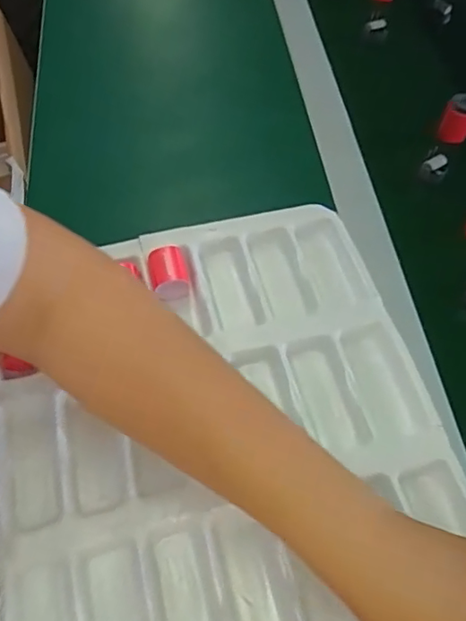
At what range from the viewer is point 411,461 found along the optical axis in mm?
393

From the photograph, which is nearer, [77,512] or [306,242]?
[77,512]

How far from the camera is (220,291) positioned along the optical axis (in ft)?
1.512

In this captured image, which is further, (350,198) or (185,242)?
(350,198)

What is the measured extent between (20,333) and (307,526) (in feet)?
0.636

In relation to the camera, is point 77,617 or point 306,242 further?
point 306,242

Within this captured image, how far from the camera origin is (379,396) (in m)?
0.421

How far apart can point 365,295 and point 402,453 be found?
12.9cm

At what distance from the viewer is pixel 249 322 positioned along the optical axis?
44.7cm

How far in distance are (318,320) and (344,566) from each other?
20.5cm

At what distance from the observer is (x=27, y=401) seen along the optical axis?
0.405 m

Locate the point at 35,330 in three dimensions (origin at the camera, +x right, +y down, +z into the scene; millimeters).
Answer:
(-119, 12, 316)

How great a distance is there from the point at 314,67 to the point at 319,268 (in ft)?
0.975

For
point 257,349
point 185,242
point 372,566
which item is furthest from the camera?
point 185,242

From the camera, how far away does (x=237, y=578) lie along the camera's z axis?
1.186 ft

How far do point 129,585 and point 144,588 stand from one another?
16 mm

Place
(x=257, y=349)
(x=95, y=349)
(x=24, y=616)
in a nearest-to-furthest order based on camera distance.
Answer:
(x=95, y=349) → (x=24, y=616) → (x=257, y=349)

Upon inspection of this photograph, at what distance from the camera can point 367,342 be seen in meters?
0.439

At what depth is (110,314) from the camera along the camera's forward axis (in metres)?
0.305

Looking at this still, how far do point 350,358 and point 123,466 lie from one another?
0.190 m

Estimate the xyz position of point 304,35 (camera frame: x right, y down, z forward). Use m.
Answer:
(0.086, -0.343, 0.673)

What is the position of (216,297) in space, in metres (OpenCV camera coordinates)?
(-0.015, -0.012, 0.458)

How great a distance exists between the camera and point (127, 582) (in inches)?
14.35
